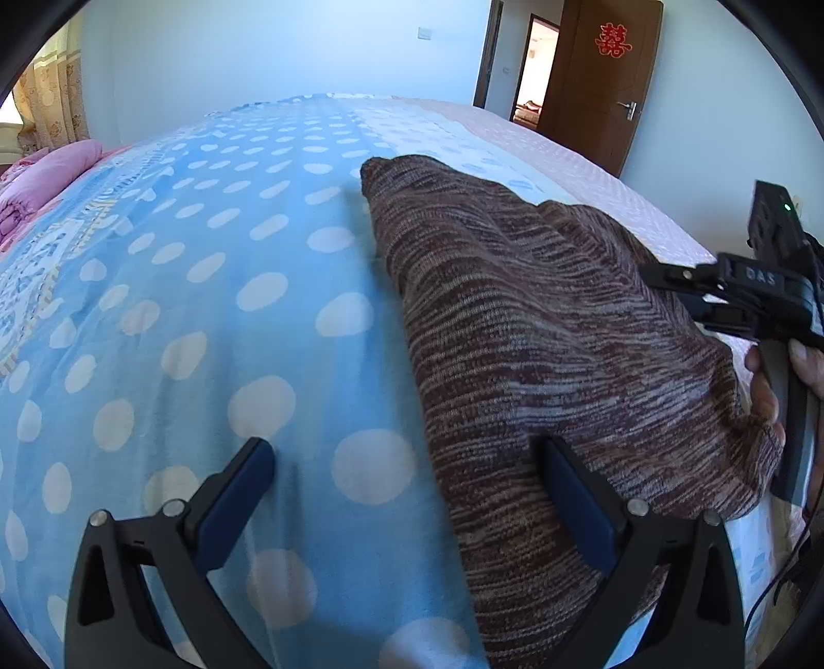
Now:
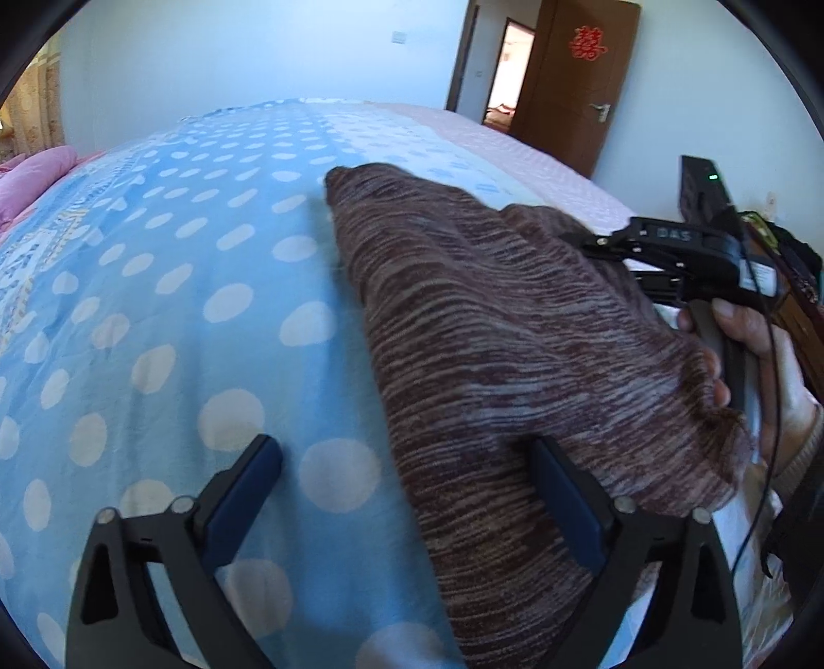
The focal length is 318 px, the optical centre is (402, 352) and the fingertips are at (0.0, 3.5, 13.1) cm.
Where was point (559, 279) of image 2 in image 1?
[596, 278]
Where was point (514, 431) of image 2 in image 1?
[544, 432]
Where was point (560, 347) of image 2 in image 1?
[596, 347]
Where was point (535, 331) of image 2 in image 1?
[571, 331]
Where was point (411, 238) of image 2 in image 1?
[451, 231]
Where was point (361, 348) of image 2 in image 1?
[399, 340]
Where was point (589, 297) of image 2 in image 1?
[625, 298]
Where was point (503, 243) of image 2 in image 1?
[541, 239]
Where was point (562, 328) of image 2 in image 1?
[598, 327]
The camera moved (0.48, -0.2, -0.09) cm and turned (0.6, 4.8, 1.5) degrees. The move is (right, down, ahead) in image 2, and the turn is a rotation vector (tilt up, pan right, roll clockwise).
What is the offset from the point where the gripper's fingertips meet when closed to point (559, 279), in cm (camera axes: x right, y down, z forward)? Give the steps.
Same point in image 1: (596, 278)
Lens distortion: too large to triangulate
Estimated depth ≈ 17.5 cm
Right of the camera ≈ 9.6 cm
Down from the camera ≈ -4.5 cm
From the fingertips = (right, down, depth) - fingertips = (9.6, -4.5, 17.5) - (0.0, 3.5, 13.1) = (9.6, -8.0, 4.4) cm
Between the fingers? no
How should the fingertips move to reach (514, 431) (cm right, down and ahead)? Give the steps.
Same point in image 1: (544, 432)
Lens distortion: small
Without the rotation = (544, 432) rotated by (-0.6, -4.8, -1.5) degrees = (515, 430)
Shift in x = 515 - 514 = 1 px, too small to triangulate
Estimated depth ≈ 10.3 cm
Right of the camera ≈ 3.9 cm
Down from the camera ≈ 2.8 cm
From the fingertips = (right, down, depth) - fingertips = (3.9, 2.8, 10.3) - (0.0, 3.5, 13.1) = (3.9, -0.7, -2.8) cm
Between the fingers? maybe
